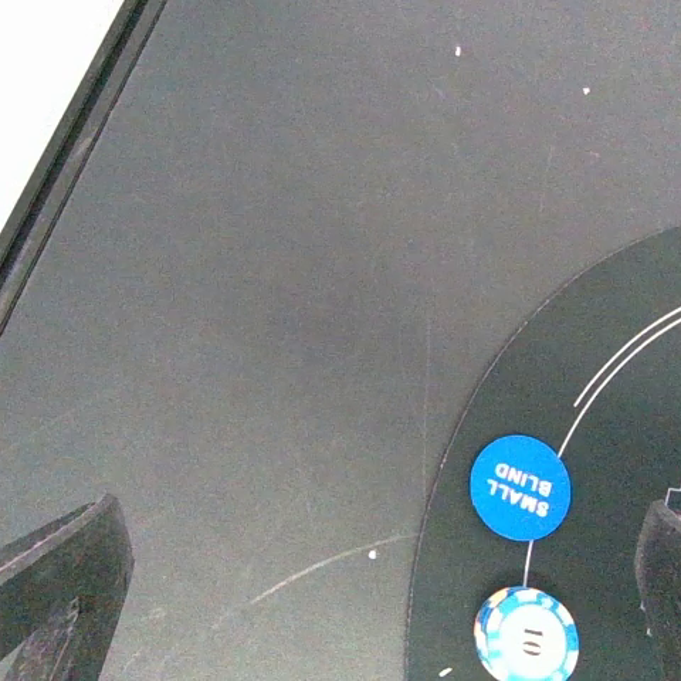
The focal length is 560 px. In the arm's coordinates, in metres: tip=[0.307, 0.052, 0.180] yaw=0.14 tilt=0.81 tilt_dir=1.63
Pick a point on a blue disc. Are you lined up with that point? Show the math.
Blue disc: at (519, 490)
Where the gripper would land if it went straight down: (356, 546)
Gap right in the image ≈ 0.075 m
Gap up in the image ≈ 0.025 m
Image right, in the arm's axes = (cos(yaw), sin(yaw)) = (cos(0.14), sin(0.14)) = (0.990, 0.140)
Image up, in the arm's axes = (-sin(yaw), cos(yaw)) = (-0.140, 0.990)
Move = gap right × image right + gap up × image up = 0.075 × (0.990, 0.140) + 0.025 × (-0.140, 0.990) = (0.071, 0.035) m
New position = tip + move = (0.307, 0.052) + (0.071, 0.035) = (0.378, 0.087) m
Length of the move = √(0.071² + 0.035²) = 0.079 m
Lined up (within 0.02 m)? 0.079 ≥ 0.02, so no
